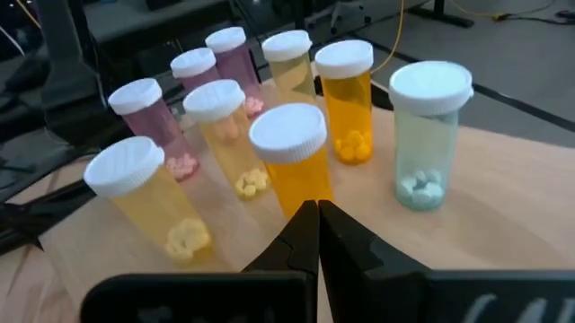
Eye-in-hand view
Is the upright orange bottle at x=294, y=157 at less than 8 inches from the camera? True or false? True
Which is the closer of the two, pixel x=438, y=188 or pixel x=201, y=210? Pixel x=438, y=188
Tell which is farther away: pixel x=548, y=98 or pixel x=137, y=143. Pixel x=548, y=98
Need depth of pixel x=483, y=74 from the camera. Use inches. Approx. 74.6 inches
